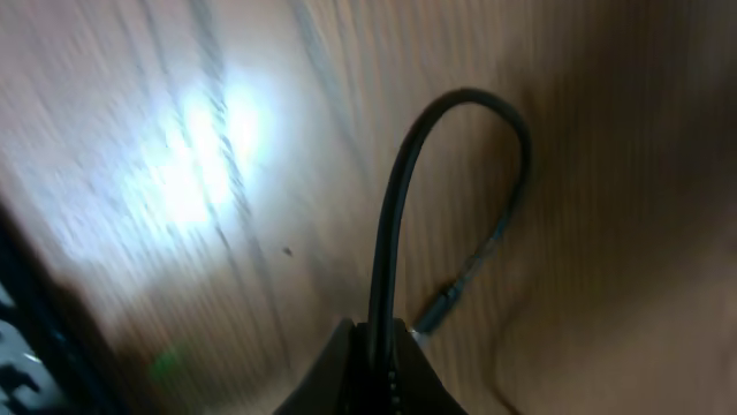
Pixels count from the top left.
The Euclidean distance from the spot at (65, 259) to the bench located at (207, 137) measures 0.121 m.
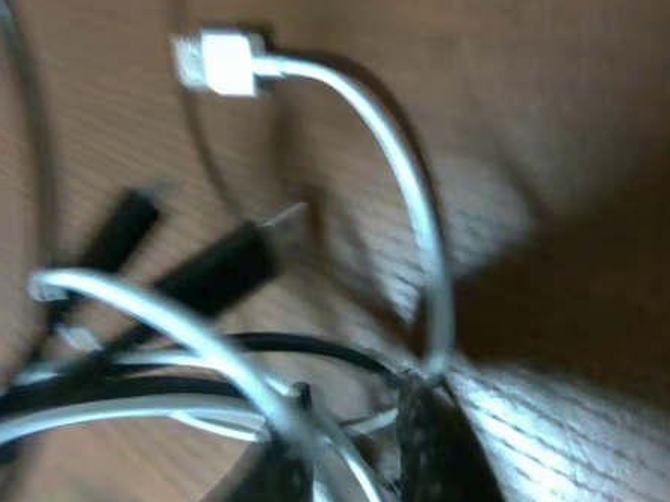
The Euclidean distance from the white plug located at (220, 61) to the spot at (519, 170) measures 0.078 m.
